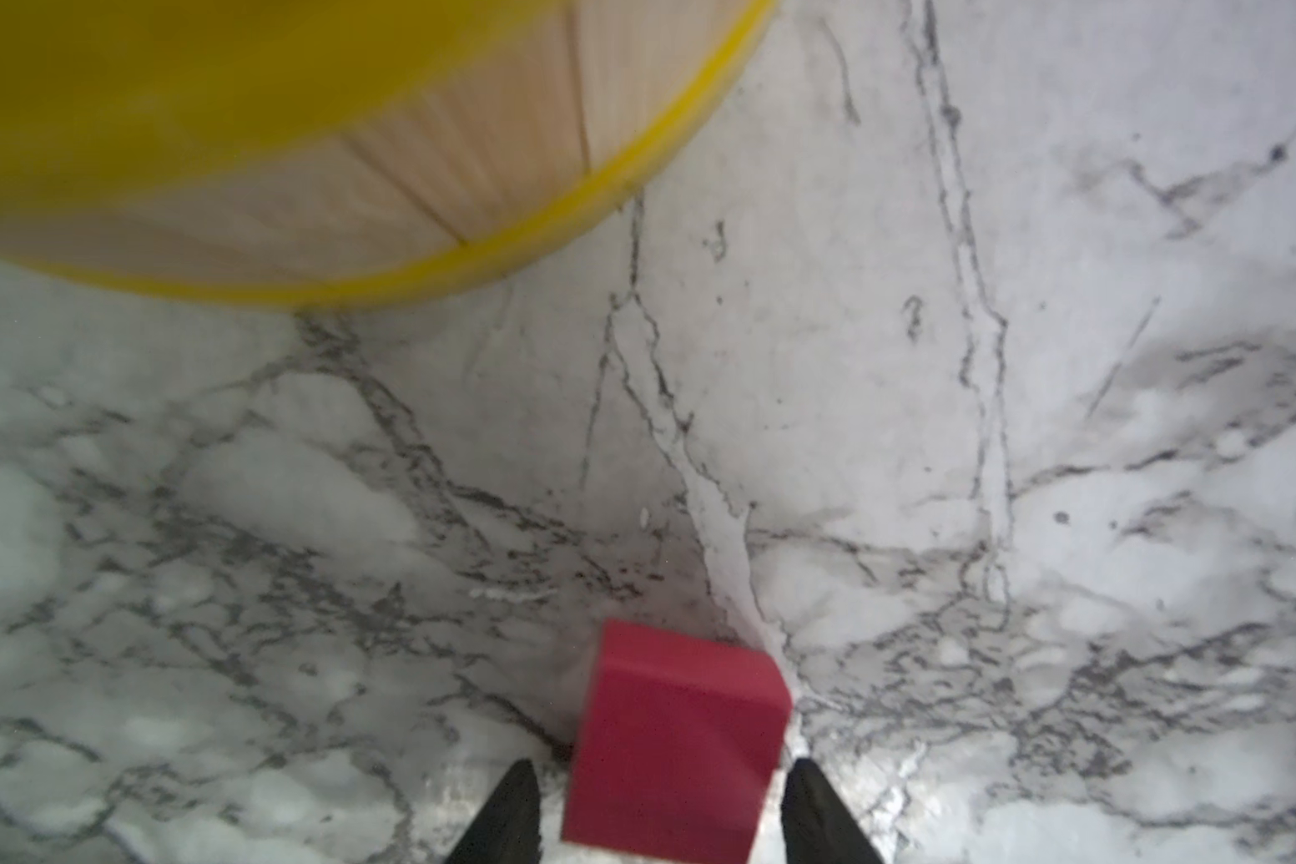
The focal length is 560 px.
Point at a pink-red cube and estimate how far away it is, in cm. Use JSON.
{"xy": [687, 709], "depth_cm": 8.4}
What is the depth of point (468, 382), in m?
0.088
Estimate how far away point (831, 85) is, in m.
0.086
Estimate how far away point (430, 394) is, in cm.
8.8
